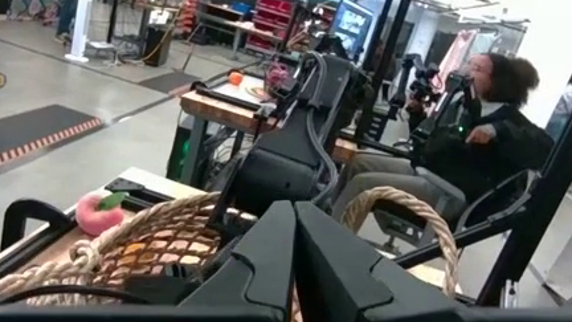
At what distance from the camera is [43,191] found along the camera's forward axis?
239.3cm

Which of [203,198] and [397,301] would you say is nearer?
[397,301]

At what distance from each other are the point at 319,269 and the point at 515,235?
77.5 centimetres

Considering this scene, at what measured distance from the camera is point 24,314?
0.035 metres

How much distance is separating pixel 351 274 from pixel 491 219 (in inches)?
30.32

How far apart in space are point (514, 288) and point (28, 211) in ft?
2.710

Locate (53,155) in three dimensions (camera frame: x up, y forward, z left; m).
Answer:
(0.035, 2.825, 1.587)

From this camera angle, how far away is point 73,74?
180.52 inches

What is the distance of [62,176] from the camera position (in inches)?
102.79

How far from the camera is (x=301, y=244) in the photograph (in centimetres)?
9.0

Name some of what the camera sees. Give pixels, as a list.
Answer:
- person (498,117)

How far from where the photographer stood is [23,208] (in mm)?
659

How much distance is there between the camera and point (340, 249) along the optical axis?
0.256 ft

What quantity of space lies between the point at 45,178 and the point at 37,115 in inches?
41.64

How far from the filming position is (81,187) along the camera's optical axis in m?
2.566

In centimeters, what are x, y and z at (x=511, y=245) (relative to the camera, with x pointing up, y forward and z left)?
(-14.4, 75.2, -38.2)

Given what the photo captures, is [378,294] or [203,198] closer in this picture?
[378,294]

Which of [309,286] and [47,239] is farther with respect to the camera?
[47,239]
